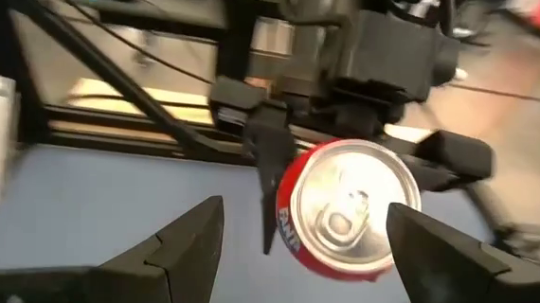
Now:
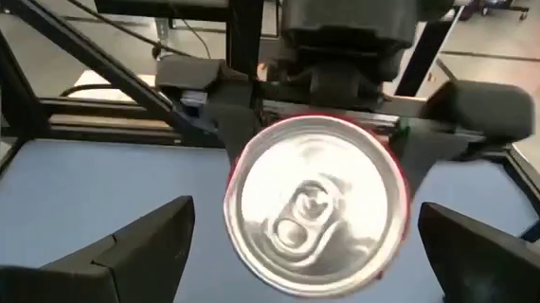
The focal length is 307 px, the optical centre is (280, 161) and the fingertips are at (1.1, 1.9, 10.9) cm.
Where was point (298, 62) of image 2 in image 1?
[329, 100]
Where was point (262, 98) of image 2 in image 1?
[290, 123]
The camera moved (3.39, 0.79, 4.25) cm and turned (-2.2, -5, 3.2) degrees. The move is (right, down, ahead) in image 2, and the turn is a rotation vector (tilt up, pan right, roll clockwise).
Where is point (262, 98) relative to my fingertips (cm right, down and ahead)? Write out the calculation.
Same point in image 1: (290, 123)
Lens distortion: small
Corrected for the turn = (290, 123) rotated by (2.2, 5, -3.2) degrees = (315, 109)
Disparity in x = 315 - 262 = 53 px
Pixels from centre = 315 - 280 = 35 px
Depth = (focal length * move right - pixels from centre * move ahead) / disparity = (307 * 3.39 - 35 * 4.25) / 53 = (1040.73 - 148.75) / 53 = 891.98 / 53 = 16.8 cm
Right of the camera = (x - centre x) * depth / focal length = (262 - 280) * 16.8 / 307 = -1.0 cm
Down from the camera = (y - centre y) * depth / focal length = (98 - 161) * 16.8 / 307 = -3.4 cm
From the fingertips = (right, down, depth) - fingertips = (-1.0, -3.4, 16.8) - (1.1, 1.9, 10.9) = (-2.1, -5.3, 5.9) cm
Between the fingers? no
